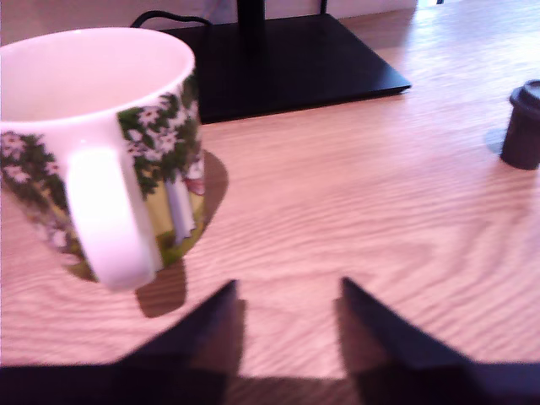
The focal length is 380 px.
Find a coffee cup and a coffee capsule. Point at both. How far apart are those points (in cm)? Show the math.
Coffee cup: pixel (102, 143), depth: about 11.5 cm
Coffee capsule: pixel (522, 126), depth: about 20.4 cm
Offset in the image plane: about 18.6 cm
Depth offset = 20.4 - 11.5 = 8.9 cm
Distance = sqrt(offset in the image plane^2 + depth offset^2) = sqrt(18.6^2 + 8.9^2) = 20.6 cm
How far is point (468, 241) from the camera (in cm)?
17.9
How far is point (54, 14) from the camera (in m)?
0.35
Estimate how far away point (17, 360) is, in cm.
14.0
